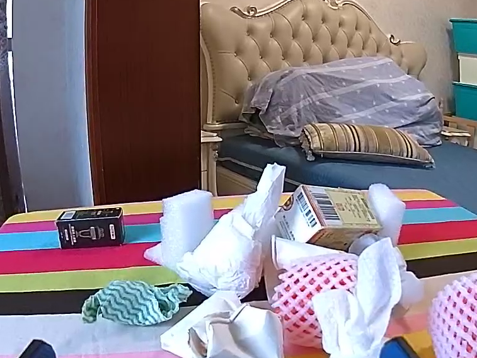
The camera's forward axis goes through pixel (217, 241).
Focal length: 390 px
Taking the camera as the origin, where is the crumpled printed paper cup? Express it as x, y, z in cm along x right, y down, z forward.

(1.0, 7.0, 21.7)

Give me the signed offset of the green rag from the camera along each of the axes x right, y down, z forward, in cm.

(-7.5, 5.6, 31.3)

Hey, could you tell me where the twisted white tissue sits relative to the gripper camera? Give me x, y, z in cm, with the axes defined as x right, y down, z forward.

(8.3, 6.6, 22.0)

